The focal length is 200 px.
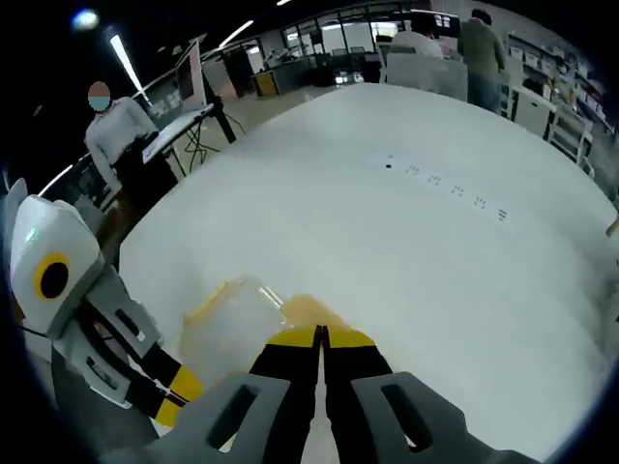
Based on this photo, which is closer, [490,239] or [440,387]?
[440,387]

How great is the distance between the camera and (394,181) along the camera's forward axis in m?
0.307

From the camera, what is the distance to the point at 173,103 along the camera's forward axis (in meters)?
3.210

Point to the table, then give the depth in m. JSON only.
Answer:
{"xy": [406, 251], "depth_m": 0.230}

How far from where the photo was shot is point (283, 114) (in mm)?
641

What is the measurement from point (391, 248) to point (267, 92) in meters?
5.336

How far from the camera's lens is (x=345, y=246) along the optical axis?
0.254 m

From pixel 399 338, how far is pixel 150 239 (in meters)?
0.535

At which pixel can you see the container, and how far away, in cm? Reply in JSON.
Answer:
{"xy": [230, 317], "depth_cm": 22.4}

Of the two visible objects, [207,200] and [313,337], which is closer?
[313,337]

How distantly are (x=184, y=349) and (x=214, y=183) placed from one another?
373mm

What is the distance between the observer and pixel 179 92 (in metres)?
0.538

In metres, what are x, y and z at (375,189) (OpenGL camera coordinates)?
(0.089, 0.070, -0.303)

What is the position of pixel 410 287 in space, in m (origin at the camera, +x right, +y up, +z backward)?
(0.101, -0.057, -0.203)

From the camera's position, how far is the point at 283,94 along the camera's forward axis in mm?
3987

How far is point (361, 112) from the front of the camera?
0.518 metres

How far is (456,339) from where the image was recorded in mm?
154

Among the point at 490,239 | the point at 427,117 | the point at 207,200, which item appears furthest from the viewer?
the point at 427,117

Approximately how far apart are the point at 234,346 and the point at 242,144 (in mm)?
548
